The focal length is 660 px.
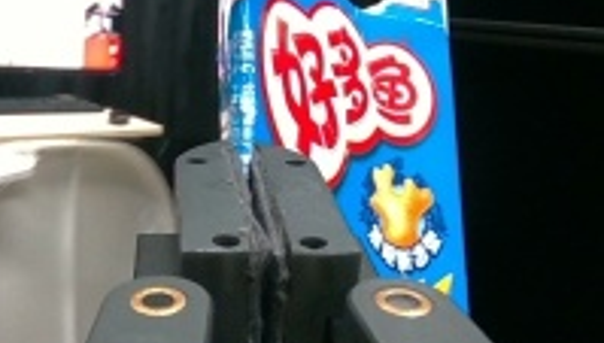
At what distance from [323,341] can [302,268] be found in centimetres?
1.1

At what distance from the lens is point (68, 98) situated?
6.769ft

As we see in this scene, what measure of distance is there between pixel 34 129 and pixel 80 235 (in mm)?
1560

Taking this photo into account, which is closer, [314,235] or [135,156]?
[314,235]

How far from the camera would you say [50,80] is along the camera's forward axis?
6.745ft

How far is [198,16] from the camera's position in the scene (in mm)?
2573

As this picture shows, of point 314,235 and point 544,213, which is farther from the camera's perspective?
point 544,213

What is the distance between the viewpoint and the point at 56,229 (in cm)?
17.2

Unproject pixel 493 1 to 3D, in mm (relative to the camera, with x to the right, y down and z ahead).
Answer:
(345, -313, 1322)

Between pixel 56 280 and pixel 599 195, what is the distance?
1188mm

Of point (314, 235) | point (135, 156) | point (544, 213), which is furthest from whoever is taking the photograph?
point (544, 213)

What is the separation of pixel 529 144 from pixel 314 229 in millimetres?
1283

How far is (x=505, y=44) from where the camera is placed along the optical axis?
1297 mm

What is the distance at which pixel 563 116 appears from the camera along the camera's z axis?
49.45 inches

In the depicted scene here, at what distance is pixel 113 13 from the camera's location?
214.7cm

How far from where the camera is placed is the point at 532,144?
1299mm

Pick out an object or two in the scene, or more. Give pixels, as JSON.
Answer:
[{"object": "bag", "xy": [347, 110]}]

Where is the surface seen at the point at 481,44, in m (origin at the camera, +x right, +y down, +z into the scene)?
(0.330, -0.239, 1.340)
